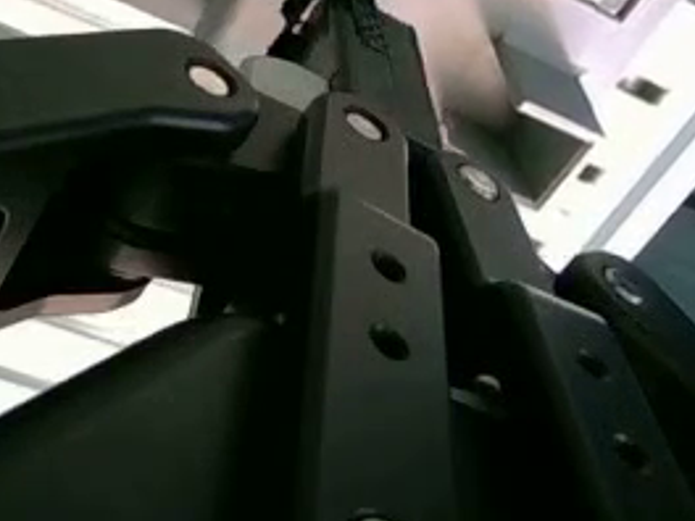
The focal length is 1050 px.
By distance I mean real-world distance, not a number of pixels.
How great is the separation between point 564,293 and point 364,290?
4.0 cm

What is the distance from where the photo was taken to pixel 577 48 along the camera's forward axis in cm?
36.3

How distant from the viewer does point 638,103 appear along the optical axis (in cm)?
38.9

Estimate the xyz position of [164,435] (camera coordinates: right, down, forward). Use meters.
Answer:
(-0.013, 0.013, 0.078)

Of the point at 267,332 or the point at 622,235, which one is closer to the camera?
the point at 267,332

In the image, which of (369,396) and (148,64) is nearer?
(369,396)

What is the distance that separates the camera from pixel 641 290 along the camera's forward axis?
12.7 cm

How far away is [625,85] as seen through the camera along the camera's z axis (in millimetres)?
386

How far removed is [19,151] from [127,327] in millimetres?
361

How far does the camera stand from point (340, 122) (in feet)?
0.40

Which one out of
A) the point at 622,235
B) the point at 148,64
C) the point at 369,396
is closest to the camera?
the point at 369,396

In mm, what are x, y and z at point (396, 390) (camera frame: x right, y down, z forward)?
(4, 10, 84)

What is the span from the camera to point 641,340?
0.12 metres

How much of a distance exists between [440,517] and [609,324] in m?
0.05

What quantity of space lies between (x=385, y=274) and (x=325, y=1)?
3.04 inches

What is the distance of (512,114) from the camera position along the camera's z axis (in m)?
0.38

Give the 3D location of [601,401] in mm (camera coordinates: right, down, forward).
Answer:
(22, 12, 96)

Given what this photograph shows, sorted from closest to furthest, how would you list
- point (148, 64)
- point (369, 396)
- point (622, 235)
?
1. point (369, 396)
2. point (148, 64)
3. point (622, 235)

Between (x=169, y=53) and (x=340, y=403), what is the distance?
5.3 cm

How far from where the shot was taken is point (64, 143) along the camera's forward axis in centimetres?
9.7

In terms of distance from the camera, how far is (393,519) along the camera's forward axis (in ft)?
0.24

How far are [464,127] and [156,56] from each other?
0.881 ft

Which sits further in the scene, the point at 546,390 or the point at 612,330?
the point at 612,330
